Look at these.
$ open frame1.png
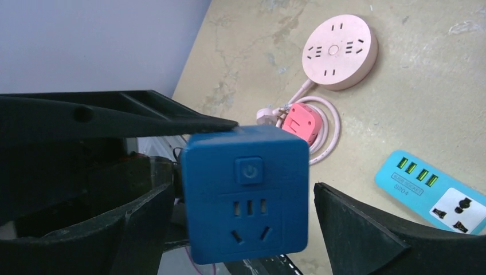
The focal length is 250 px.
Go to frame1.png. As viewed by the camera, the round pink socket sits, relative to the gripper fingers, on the right.
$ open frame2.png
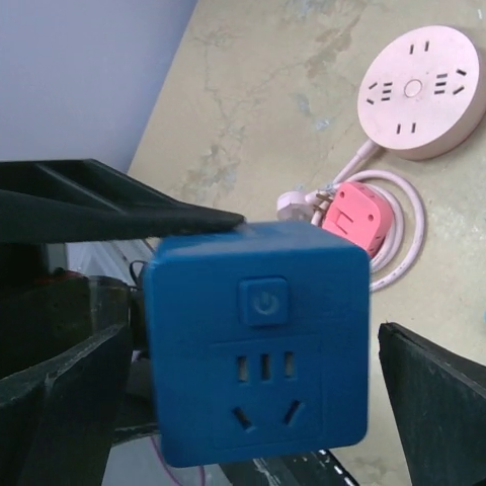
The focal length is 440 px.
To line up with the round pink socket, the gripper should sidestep right.
